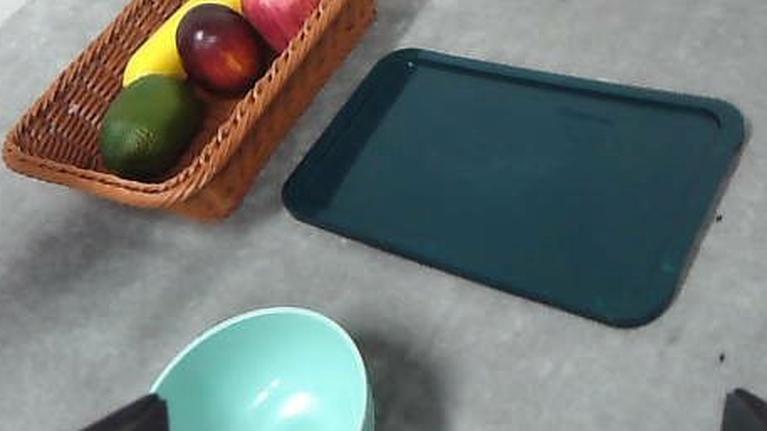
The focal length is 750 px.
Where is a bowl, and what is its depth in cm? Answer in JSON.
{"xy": [266, 394], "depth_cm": 40.8}
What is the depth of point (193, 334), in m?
0.465
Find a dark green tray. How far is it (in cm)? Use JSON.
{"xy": [556, 190], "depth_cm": 45.2}
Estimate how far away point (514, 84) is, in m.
0.517
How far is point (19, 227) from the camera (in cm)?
57.3
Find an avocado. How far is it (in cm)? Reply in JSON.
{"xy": [153, 118], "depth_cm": 51.9}
